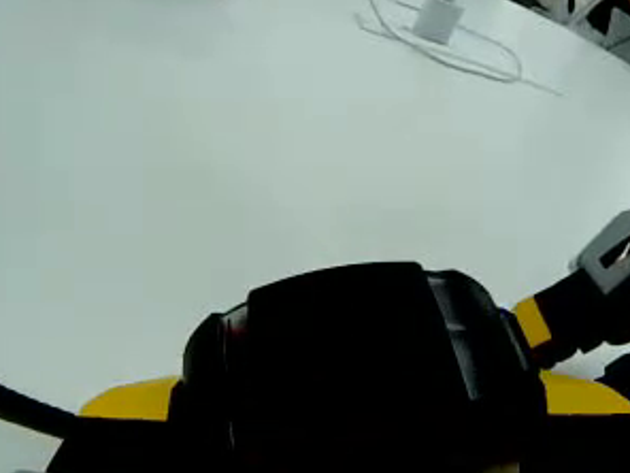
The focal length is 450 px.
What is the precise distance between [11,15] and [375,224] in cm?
33.1

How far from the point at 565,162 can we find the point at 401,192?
0.218 metres

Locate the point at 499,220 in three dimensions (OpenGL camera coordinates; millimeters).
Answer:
(118, 8, -274)

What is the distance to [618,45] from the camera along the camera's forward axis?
1.218 metres

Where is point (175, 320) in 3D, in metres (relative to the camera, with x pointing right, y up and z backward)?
(-0.054, -0.033, -0.167)

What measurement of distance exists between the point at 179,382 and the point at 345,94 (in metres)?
0.272

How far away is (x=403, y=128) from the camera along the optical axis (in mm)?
317

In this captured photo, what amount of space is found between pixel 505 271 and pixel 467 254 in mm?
25

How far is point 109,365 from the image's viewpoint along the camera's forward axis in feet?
0.474

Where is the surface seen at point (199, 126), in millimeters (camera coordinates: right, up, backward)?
(-68, 62, -251)

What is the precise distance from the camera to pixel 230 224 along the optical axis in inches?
8.20

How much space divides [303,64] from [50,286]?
0.262 metres

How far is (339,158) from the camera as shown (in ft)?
0.883

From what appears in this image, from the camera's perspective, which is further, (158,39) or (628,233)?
(158,39)

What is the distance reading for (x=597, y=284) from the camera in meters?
0.140

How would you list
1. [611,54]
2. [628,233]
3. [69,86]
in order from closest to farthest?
[628,233], [69,86], [611,54]

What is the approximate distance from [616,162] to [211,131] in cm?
44.1

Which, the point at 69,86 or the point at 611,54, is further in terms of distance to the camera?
the point at 611,54

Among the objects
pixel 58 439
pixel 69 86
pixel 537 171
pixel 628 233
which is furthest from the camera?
pixel 537 171

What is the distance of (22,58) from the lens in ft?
0.798

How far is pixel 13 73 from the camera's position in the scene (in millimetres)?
230

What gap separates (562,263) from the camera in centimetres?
26.2

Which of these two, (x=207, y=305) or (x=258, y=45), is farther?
(x=258, y=45)
